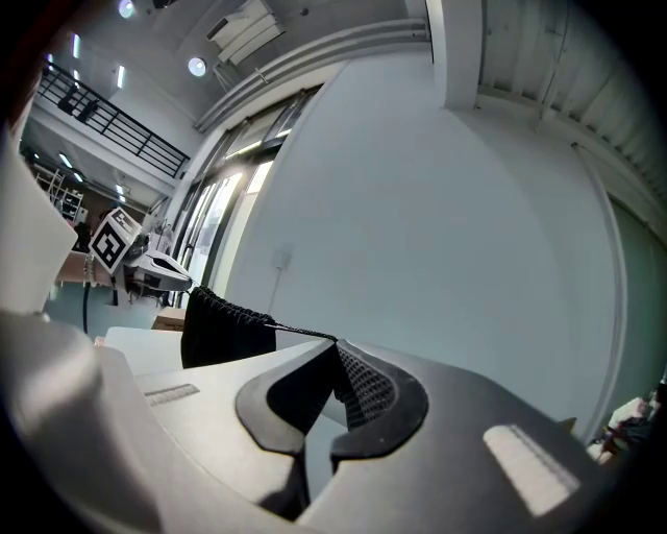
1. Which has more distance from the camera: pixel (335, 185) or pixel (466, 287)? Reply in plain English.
Farther: pixel (335, 185)
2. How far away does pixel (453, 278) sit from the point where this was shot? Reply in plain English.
47.8 centimetres, roughly.
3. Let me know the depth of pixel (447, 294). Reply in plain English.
That's 47.5 centimetres.
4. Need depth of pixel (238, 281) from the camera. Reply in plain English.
Depth: 86.3 centimetres.
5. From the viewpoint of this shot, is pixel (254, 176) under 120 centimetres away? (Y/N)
N
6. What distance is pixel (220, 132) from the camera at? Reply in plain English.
Its depth is about 317.4 centimetres.
